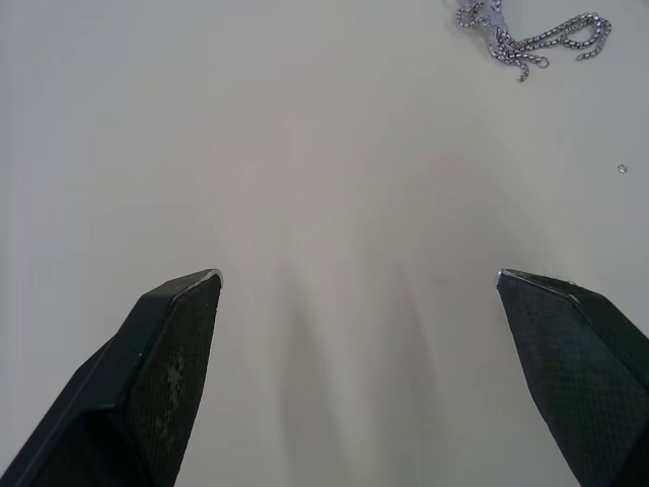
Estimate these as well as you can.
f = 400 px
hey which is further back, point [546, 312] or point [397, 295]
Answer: point [397, 295]
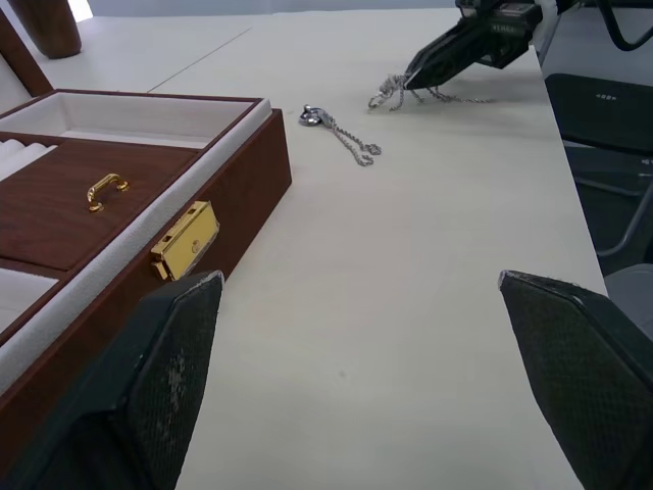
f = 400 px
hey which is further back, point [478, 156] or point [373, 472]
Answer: point [478, 156]
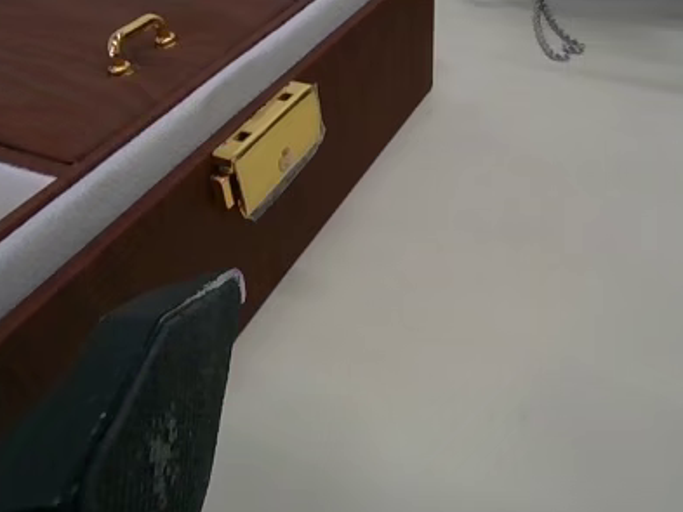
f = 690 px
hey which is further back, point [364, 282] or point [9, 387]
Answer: point [364, 282]
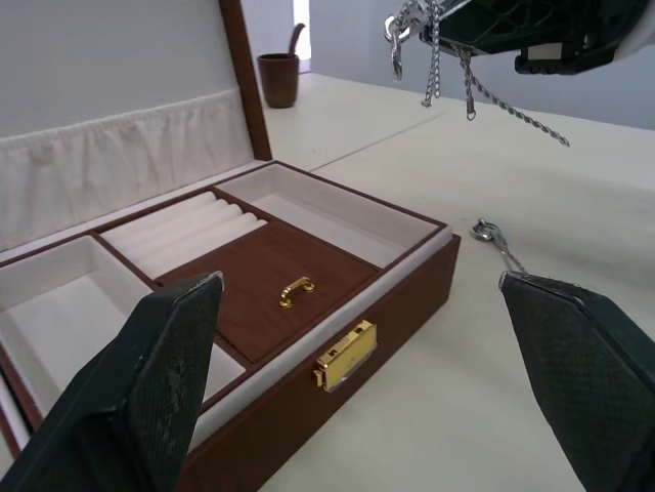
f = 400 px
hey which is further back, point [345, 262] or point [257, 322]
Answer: point [345, 262]
